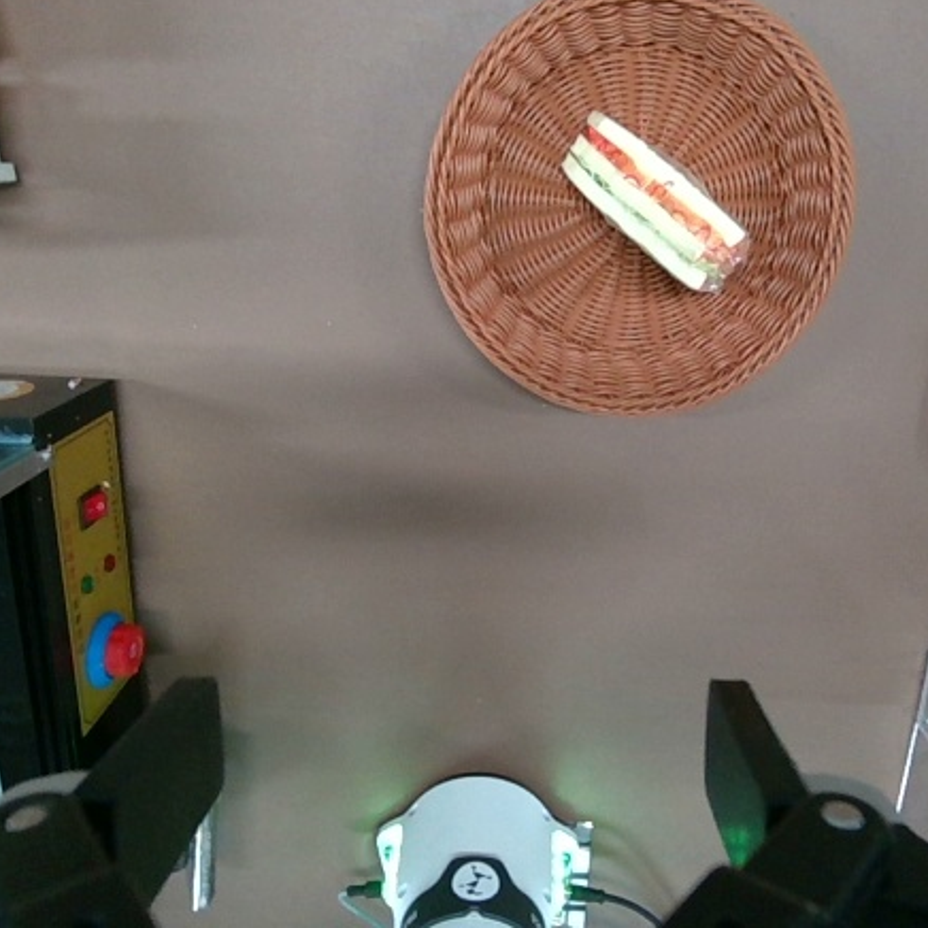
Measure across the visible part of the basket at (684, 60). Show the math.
Physical size ≈ 29.1 cm
Opposite edges: (426, 193), (852, 193)
Size in pixels = 852 − 426 = 426 px
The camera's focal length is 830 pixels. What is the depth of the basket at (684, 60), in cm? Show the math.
Distance = focal length × physical size ÷ size in pixels = 830 × 29.1 ÷ 426 = 56.7 cm
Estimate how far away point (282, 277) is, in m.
0.63
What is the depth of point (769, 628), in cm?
72.1
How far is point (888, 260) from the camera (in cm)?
63.1
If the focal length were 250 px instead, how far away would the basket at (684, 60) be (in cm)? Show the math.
Distance = focal length × physical size ÷ size in pixels = 250 × 29.1 ÷ 426 = 17.1 cm
